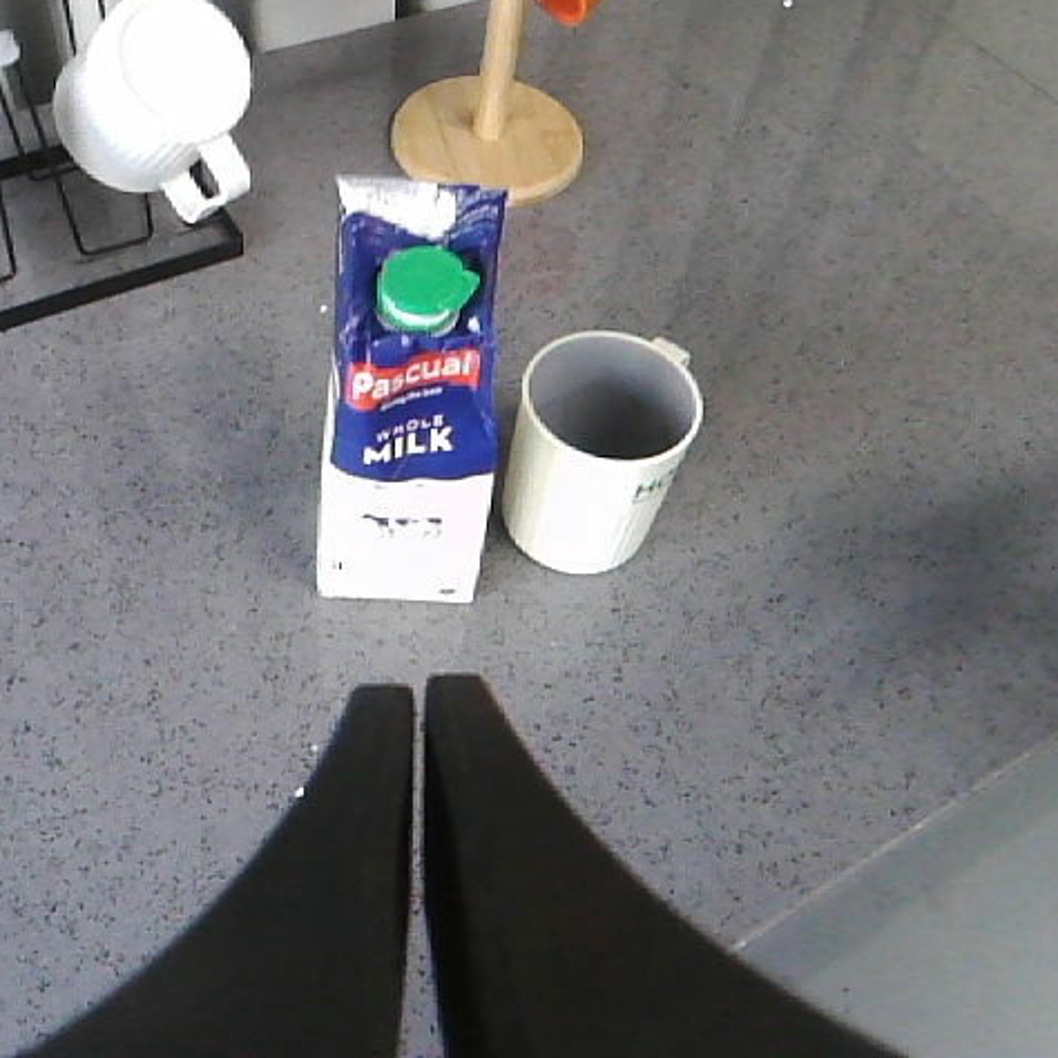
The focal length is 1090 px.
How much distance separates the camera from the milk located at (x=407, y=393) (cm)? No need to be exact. About 41cm
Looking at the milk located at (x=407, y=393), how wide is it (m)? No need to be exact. About 0.06m
